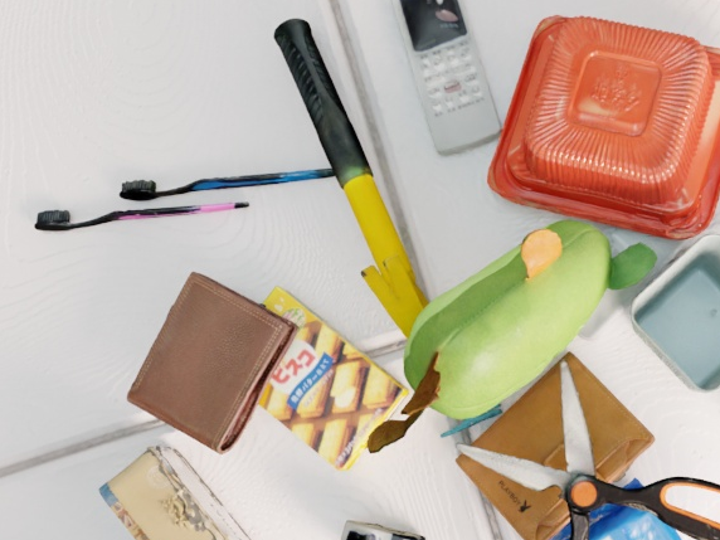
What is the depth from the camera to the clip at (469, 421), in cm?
94.6
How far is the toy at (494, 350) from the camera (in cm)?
84.8
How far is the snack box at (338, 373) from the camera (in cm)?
95.1
